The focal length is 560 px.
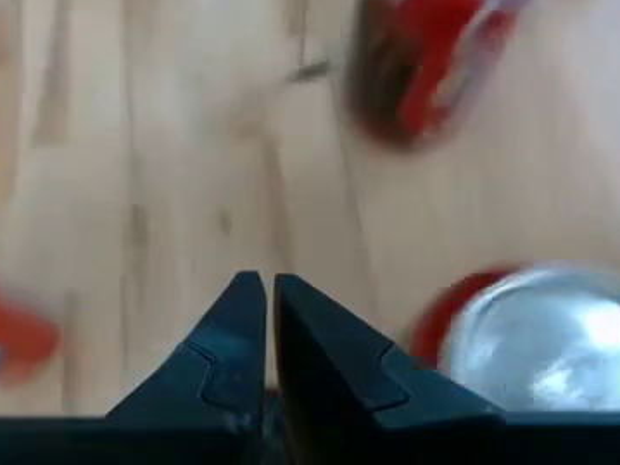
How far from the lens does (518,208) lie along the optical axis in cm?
28.2

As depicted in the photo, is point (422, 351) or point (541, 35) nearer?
point (422, 351)

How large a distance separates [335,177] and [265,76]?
11.0cm

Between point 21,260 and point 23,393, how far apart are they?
0.329 ft

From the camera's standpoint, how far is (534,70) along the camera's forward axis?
30.8cm

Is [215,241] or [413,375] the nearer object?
[413,375]

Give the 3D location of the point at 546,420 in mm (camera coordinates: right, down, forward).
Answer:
(15, 12, 39)

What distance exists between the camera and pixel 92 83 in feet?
1.525

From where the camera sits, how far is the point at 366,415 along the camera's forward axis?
61 mm

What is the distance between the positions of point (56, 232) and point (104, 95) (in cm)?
12.8

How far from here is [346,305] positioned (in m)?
0.411

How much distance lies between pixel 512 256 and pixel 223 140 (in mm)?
256

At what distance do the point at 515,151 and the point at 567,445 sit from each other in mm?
273

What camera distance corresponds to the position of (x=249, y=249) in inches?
16.61

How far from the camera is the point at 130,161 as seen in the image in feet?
1.449

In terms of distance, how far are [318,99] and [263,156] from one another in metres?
0.069

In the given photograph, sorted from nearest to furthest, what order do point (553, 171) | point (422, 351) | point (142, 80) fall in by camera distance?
point (422, 351), point (553, 171), point (142, 80)

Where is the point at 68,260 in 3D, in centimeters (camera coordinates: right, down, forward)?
(-18.6, 2.2, 41.2)

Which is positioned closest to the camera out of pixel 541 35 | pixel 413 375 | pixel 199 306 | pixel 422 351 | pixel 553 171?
pixel 413 375

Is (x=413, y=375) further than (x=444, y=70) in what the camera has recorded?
No

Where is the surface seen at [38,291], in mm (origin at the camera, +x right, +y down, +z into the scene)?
(-206, 45, 403)

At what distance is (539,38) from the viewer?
314 mm

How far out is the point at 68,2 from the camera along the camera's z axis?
1.620ft
